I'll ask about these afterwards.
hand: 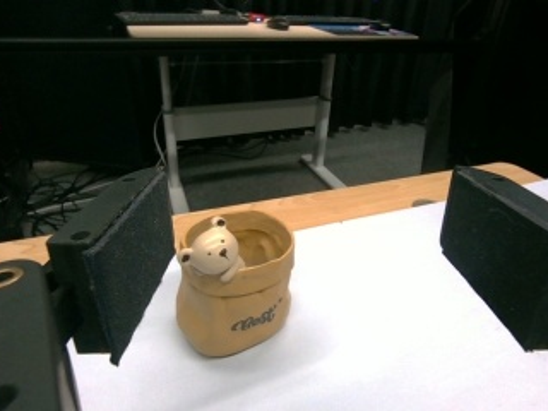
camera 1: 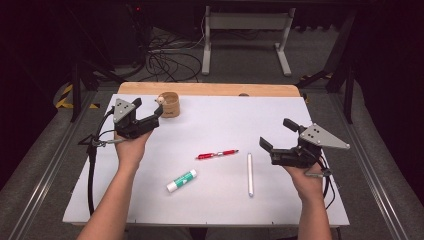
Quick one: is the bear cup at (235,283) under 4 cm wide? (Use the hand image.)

No.

